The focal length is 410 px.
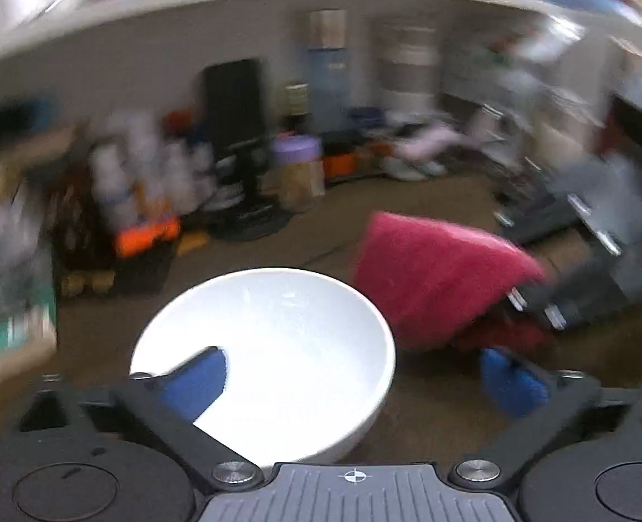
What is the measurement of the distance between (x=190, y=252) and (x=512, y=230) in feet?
0.954

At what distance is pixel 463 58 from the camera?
544 millimetres

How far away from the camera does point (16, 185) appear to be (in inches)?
11.05

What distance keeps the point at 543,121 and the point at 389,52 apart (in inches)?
9.31

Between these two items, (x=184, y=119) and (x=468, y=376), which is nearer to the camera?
(x=468, y=376)

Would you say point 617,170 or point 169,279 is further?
point 169,279

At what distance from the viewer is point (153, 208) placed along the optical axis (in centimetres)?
42.0

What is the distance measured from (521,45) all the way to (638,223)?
0.407 meters

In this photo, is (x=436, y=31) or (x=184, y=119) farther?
(x=436, y=31)

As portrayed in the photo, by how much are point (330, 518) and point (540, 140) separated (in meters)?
0.559

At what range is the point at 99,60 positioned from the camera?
37.9 centimetres

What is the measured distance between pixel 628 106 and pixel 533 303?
0.434ft

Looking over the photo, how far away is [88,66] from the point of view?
37.5 centimetres

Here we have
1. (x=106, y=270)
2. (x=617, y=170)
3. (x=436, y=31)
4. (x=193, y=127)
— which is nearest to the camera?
(x=617, y=170)

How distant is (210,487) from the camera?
2.28 inches

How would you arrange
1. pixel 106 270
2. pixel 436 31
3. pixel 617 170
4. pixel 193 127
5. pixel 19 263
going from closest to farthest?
pixel 617 170 < pixel 19 263 < pixel 106 270 < pixel 193 127 < pixel 436 31

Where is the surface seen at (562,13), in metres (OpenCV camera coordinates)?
(0.347, -0.365, 0.449)

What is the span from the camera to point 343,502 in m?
0.053

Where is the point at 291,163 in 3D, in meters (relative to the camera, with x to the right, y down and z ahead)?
(-0.031, -0.098, 0.409)

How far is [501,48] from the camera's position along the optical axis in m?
0.487

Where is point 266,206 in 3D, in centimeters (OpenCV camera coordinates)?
(-5.7, -5.5, 42.1)

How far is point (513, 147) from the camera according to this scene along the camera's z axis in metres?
0.519

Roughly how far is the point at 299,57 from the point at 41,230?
385 millimetres
